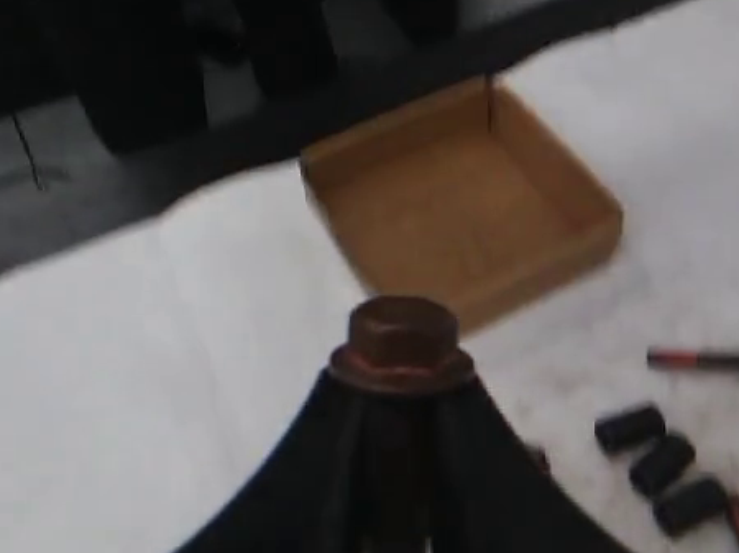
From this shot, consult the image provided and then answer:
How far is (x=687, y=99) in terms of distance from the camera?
24.12 inches

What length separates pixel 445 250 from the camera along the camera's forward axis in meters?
0.54

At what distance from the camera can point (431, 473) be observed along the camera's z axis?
11.3 cm

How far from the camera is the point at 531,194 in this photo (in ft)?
1.83

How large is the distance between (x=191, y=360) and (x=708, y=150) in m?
0.39

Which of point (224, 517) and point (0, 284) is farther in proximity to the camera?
point (0, 284)

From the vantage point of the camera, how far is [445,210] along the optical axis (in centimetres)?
55.6

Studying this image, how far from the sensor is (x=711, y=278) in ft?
1.69

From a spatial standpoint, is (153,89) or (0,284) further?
(153,89)

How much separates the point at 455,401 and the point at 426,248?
1.421 ft

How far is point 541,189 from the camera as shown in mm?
555

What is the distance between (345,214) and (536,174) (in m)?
0.14

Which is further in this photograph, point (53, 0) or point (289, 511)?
point (53, 0)

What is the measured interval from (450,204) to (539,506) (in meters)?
0.48

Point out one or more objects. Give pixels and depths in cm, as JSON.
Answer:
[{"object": "bolt", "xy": [401, 333], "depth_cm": 10.9}]

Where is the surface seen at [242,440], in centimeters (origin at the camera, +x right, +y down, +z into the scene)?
(-7.1, 9.1, 46.7)

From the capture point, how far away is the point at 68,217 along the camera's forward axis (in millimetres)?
586

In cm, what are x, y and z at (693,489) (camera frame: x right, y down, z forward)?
(16.1, 10.5, 41.6)
